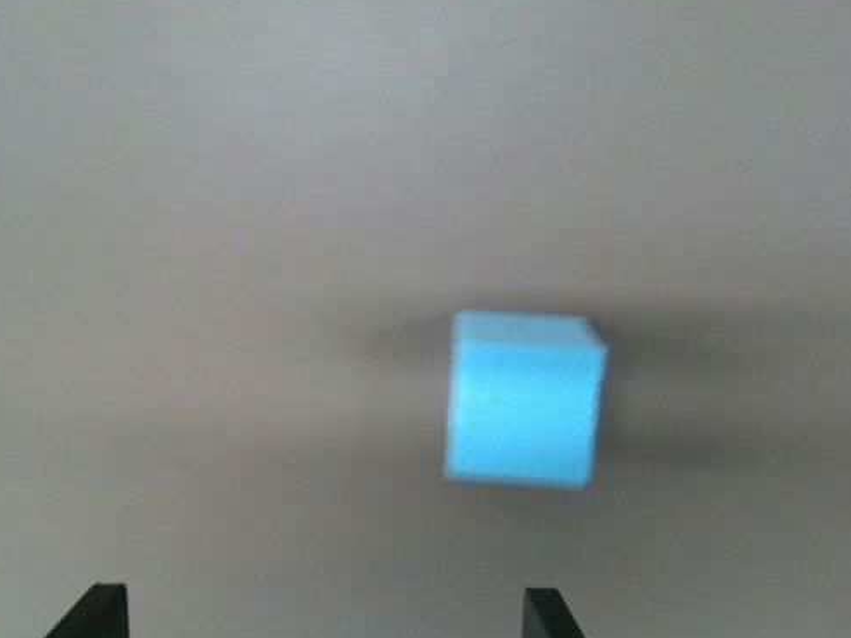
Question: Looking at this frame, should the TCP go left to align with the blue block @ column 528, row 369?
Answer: nope

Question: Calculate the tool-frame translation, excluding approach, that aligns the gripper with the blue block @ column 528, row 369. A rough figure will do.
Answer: 7 cm to the right, 5 cm up

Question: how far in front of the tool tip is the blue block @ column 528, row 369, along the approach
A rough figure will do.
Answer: 9 cm

